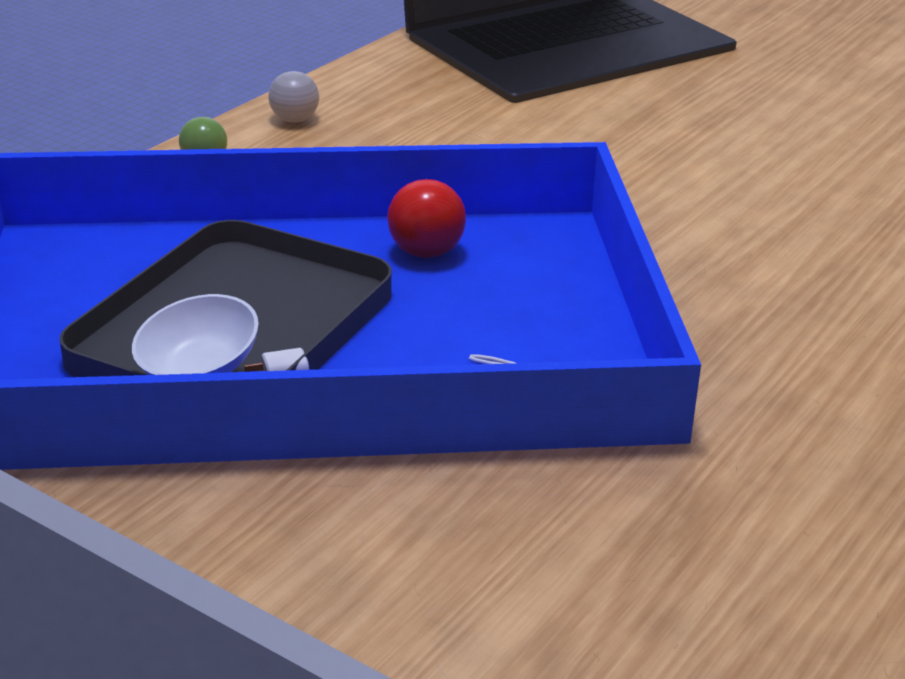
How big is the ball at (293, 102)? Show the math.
Actual span ≈ 5.5 cm
Edge pixels: (293, 72), (293, 122)
Span in the image = 122 − 72 = 50 px
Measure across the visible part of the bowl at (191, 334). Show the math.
Actual span ≈ 9.9 cm
Edge pixels: (135, 336), (256, 332)
Span in the image = √((256 − 135)² + (336 − 332)²) = 121 px
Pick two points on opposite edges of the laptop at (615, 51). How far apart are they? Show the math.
Actual span ≈ 37.9 cm
Edge pixels: (428, 51), (728, 51)
Span in the image = 728 − 428 = 300 px
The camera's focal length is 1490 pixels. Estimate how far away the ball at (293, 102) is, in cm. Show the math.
Depth = focal length × actual span ÷ span in the image = 1490 × 5.5 ÷ 50 = 163.9 cm
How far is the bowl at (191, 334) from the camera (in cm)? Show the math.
Depth = focal length × actual span ÷ span in the image = 1490 × 9.9 ÷ 121 = 121.9 cm
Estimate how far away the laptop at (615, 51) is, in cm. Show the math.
Depth = focal length × actual span ÷ span in the image = 1490 × 37.9 ÷ 300 = 188.2 cm
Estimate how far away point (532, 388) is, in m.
1.133
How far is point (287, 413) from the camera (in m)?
1.123
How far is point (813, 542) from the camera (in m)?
1.078
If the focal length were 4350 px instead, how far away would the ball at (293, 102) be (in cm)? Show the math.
Depth = focal length × actual span ÷ span in the image = 4350 × 5.5 ÷ 50 = 478.5 cm
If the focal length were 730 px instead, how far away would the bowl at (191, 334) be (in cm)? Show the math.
Depth = focal length × actual span ÷ span in the image = 730 × 9.9 ÷ 121 = 59.7 cm
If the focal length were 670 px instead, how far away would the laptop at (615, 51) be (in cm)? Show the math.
Depth = focal length × actual span ÷ span in the image = 670 × 37.9 ÷ 300 = 84.6 cm
